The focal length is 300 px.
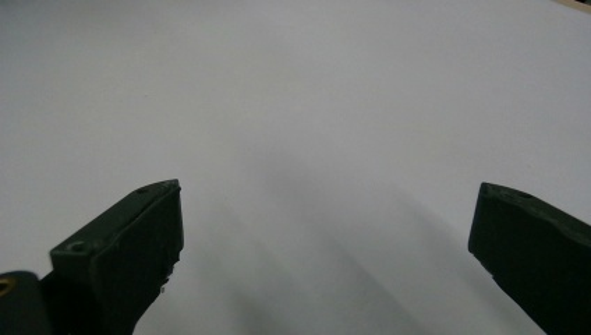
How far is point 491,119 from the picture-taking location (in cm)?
18.3

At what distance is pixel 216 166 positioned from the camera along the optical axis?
0.153m

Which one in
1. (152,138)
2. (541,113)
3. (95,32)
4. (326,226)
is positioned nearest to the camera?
(326,226)

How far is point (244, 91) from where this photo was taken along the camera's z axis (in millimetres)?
190

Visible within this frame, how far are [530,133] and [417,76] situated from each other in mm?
75

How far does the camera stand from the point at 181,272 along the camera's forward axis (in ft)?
0.396

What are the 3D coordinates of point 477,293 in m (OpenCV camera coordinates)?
(0.073, 0.050, 0.120)

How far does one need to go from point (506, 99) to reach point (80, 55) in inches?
11.30

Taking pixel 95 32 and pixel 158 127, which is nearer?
pixel 158 127

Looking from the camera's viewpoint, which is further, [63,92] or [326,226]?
[63,92]

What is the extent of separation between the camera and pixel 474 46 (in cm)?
23.4

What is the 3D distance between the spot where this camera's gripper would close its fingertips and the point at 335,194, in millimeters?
36

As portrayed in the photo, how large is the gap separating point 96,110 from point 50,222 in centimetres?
7.2

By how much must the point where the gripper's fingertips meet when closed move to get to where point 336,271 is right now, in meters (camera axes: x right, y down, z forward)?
(0.008, 0.036, 0.011)

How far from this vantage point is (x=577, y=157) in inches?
6.56

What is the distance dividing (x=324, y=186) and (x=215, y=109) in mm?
81

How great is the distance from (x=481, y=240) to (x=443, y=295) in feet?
0.149

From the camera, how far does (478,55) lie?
0.226 meters

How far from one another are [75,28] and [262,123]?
17.4 centimetres

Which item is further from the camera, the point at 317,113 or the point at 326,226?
the point at 317,113

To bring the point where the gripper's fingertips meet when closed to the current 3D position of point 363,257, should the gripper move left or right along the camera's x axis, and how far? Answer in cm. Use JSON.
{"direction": "right", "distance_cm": 2.0}

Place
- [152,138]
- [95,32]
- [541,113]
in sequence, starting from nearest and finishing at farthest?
[152,138]
[541,113]
[95,32]

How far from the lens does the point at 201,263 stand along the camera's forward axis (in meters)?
0.124

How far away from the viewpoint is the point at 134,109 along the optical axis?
17.6 centimetres

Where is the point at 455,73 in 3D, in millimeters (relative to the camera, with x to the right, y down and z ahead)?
(112, -66, 211)

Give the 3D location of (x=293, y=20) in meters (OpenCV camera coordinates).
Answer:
(-0.002, -0.120, 0.246)

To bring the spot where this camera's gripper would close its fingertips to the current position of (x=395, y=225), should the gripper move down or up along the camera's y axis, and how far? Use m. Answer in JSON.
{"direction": "down", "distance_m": 0.020}
